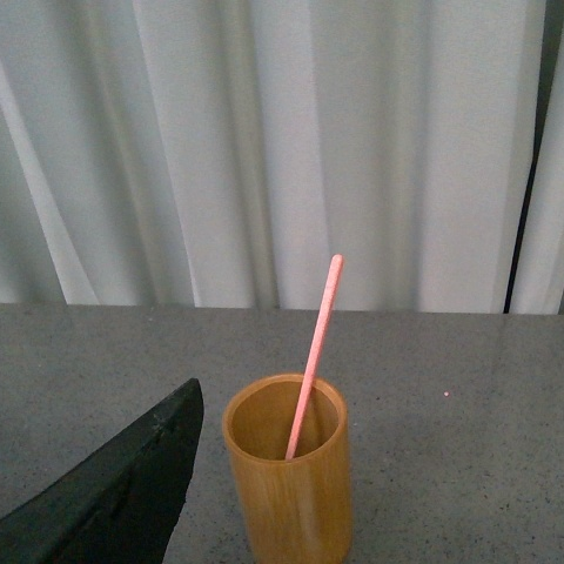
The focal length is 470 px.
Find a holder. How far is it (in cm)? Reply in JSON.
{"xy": [287, 482], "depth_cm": 27.4}
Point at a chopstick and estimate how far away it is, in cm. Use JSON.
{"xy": [315, 354], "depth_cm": 32.4}
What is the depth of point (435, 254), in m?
0.613
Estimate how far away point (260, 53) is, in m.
0.510
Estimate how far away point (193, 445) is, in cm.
9.5
